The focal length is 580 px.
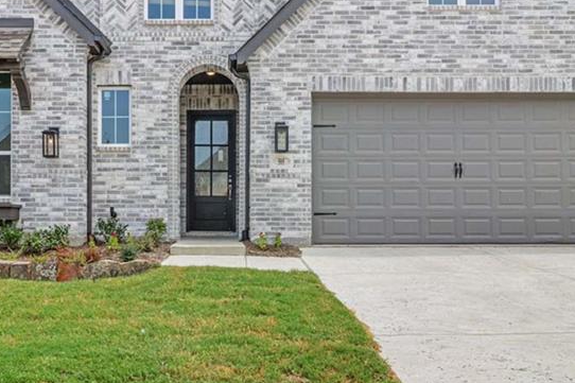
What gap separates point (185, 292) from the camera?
6.02 metres

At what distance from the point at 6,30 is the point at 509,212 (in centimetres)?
971

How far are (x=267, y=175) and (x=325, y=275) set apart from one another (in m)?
3.34

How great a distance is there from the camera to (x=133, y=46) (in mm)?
10936

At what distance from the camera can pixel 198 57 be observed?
438 inches

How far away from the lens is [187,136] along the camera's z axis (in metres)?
12.4

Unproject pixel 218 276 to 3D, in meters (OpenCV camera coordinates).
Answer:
(-0.86, 1.02, 6.94)

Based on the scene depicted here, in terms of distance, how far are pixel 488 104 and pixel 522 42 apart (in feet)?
4.12

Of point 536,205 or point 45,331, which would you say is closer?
point 45,331

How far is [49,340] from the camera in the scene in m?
4.20

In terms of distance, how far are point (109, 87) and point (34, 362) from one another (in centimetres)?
804

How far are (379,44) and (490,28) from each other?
2.06 metres

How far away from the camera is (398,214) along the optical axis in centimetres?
1085

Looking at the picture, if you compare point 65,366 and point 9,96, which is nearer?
point 65,366

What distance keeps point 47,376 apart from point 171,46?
859 centimetres

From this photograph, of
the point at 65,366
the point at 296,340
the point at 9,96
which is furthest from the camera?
the point at 9,96

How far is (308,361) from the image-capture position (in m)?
3.89

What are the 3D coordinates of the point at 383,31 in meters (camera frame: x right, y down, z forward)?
(1.72, -2.94, 10.66)

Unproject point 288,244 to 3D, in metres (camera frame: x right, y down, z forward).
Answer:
(-0.02, 0.94, 10.42)

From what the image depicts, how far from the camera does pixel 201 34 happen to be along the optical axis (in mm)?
11139

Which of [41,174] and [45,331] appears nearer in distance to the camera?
[45,331]

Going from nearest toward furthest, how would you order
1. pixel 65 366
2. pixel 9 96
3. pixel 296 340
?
pixel 65 366 < pixel 296 340 < pixel 9 96

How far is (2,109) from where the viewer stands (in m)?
9.91
